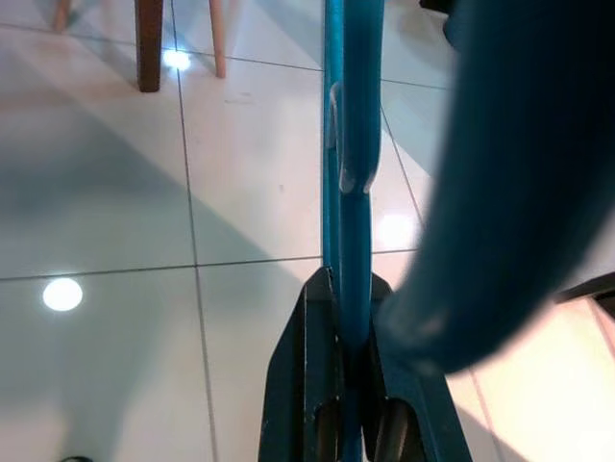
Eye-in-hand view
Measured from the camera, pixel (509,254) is 3 inches away.
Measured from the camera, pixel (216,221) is 33 inches away.
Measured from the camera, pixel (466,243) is 3 inches away.
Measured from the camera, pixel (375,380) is 3 inches away.
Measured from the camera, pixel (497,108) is 3 inches away.
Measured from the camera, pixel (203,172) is 35 inches away.
